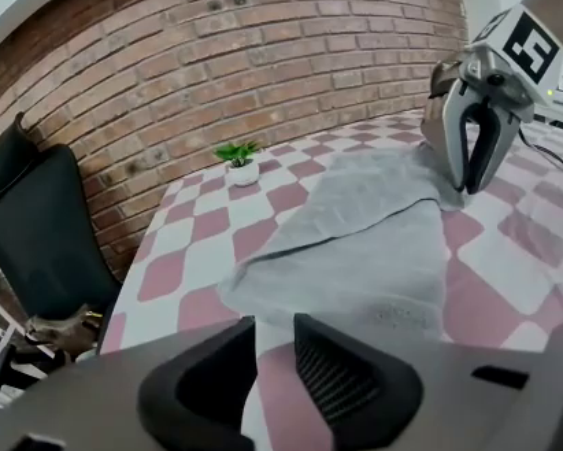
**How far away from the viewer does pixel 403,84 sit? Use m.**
I'd estimate 0.628 m.

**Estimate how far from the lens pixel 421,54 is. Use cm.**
Maybe 57.7 cm.

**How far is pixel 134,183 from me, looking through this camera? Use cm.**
Somewhere near 55.8 cm.

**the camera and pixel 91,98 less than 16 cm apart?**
no

